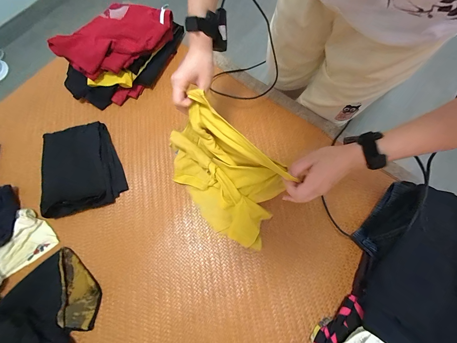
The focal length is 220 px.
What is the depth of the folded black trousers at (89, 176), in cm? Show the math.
Edges: (84, 124), (84, 211)
Real span ~ 22.7 cm
Span in pixels = 211 - 124 = 87 px
Distance from the camera = focal length * real span / span in pixels = 220 * 22.7 / 87 = 57.4 cm
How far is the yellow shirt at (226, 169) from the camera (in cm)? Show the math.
Edges: (190, 90), (258, 250)
Real span ~ 37.7 cm
Span in pixels = sqrt((258 - 190)**2 + (250 - 90)**2) = 174 px
Distance from the camera = focal length * real span / span in pixels = 220 * 37.7 / 174 = 47.7 cm
